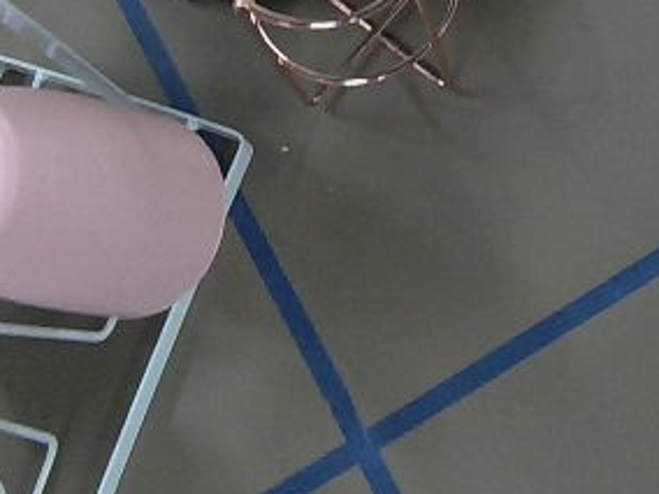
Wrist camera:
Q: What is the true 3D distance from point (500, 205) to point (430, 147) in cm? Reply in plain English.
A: As the crow flies, point (500, 205) to point (430, 147) is 4.0 cm.
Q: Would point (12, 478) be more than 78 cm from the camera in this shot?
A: No.
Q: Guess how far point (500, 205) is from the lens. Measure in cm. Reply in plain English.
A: The picture puts point (500, 205) at a depth of 45.5 cm.
